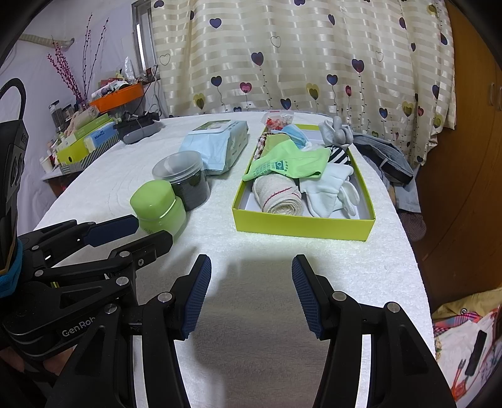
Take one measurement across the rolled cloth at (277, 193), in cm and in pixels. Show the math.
True span: about 4.3 cm
Opposite edges: (276, 214), (279, 174)
Span in the image = sqrt((279 - 276)^2 + (214 - 174)^2) = 40 px
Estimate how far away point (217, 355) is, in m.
0.123
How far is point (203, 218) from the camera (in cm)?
23.9
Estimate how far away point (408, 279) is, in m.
0.144
